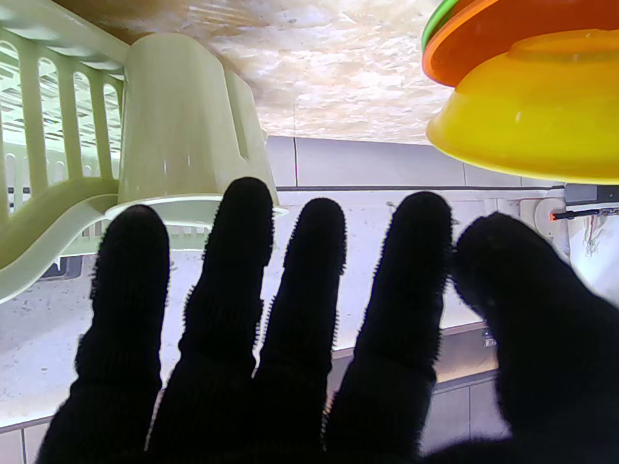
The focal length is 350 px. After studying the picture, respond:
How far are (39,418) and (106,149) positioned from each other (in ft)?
1.669

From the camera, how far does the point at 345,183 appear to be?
0.730 metres

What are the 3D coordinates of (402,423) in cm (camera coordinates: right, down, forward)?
(2.2, 4.6, 8.7)

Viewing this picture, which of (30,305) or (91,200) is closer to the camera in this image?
(91,200)

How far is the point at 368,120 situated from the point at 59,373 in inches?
24.34

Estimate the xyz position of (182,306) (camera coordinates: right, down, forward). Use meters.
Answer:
(-0.214, 0.125, 0.570)

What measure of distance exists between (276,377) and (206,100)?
0.161 m

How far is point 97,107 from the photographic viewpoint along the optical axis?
202 millimetres

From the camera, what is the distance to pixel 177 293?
0.567 metres

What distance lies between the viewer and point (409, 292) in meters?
0.096

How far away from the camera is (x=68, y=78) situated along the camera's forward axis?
185 millimetres

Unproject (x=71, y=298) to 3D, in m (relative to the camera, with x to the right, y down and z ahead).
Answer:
(-0.360, 0.100, 0.496)

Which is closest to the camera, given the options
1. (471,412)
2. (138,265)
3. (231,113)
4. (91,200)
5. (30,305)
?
(138,265)

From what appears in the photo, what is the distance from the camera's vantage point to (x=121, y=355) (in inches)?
3.10

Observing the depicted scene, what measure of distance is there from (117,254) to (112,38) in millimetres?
178

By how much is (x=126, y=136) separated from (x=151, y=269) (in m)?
0.131

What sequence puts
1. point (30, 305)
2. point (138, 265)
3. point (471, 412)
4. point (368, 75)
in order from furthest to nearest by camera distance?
point (471, 412) > point (30, 305) > point (368, 75) > point (138, 265)

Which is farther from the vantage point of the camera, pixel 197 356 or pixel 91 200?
pixel 91 200

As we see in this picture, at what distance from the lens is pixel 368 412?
87mm

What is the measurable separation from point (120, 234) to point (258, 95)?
1.275 feet

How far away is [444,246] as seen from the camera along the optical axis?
0.097 meters

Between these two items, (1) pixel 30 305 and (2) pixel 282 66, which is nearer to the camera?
(2) pixel 282 66

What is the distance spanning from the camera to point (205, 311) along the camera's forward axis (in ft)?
0.284
